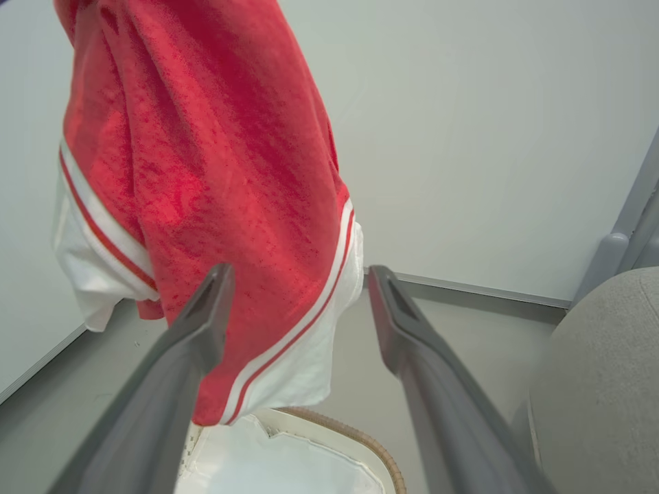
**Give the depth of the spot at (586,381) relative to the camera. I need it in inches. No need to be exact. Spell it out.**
Fourteen inches.

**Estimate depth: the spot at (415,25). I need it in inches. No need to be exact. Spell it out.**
Twenty-one inches.

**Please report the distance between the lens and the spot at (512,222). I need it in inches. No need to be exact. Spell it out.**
Twenty-five inches.

